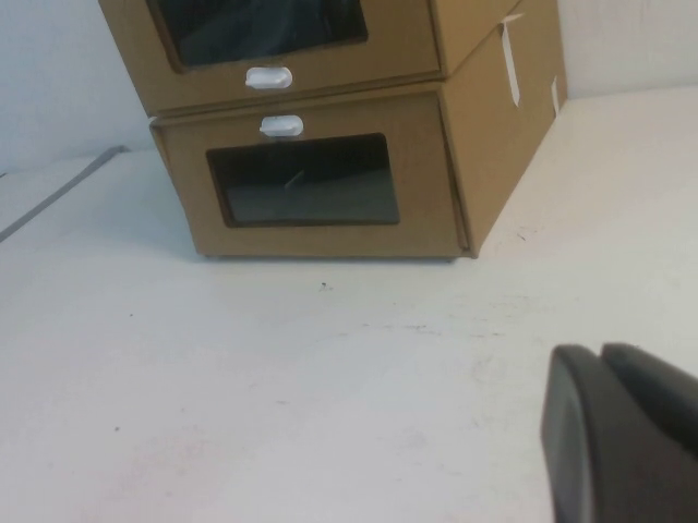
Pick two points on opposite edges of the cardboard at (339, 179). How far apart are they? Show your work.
Actual size ≈ 40.9 cm
Opposite edges: (191, 228), (556, 109)
Size in the image = √((556 - 191)² + (228 - 109)²) = 384 px
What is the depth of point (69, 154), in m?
1.201
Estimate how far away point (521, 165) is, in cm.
62.6
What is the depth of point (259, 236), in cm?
60.2
